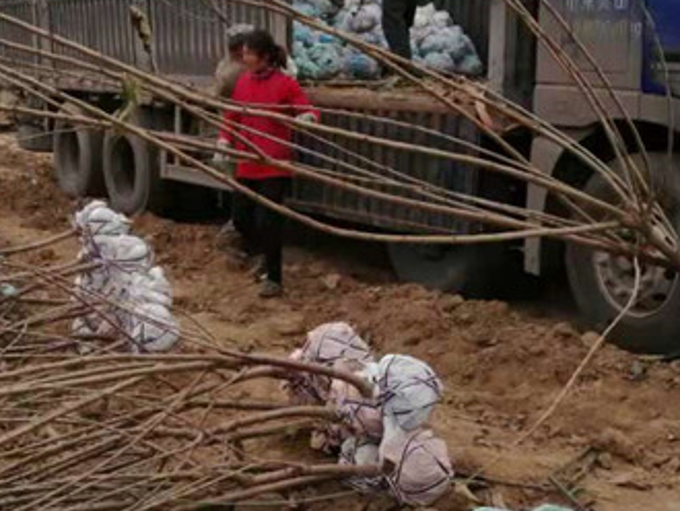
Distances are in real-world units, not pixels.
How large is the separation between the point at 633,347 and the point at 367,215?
6.38ft

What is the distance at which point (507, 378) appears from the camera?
5.26m

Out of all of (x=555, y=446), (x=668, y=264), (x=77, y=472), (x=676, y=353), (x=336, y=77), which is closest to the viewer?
(x=668, y=264)

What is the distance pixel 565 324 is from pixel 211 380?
9.37 feet

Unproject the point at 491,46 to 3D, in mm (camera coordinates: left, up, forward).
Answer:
(-839, 1159, 6166)

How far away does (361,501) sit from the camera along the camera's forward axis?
131 inches

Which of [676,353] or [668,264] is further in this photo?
[676,353]

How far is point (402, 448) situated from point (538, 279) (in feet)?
12.4

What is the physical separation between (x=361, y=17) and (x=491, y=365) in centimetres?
313

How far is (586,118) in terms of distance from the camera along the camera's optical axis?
5592 millimetres

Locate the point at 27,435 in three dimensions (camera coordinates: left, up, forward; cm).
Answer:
(94, -54, 324)

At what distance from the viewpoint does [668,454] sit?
13.9 feet

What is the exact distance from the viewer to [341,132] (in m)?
2.53

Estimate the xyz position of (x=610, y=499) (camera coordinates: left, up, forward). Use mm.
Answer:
(-942, -852, 3819)

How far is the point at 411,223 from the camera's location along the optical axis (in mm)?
6036

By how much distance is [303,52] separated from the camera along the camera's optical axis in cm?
760

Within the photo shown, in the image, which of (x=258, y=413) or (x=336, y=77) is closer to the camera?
(x=258, y=413)

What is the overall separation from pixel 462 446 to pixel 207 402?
1.23m

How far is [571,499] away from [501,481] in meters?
0.24

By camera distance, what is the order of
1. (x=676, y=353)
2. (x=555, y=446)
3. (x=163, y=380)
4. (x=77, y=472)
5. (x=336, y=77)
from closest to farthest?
(x=77, y=472) → (x=163, y=380) → (x=555, y=446) → (x=676, y=353) → (x=336, y=77)

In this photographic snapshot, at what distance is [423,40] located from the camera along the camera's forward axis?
7.20 metres

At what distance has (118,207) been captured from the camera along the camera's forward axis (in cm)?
990

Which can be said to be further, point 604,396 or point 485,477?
point 604,396
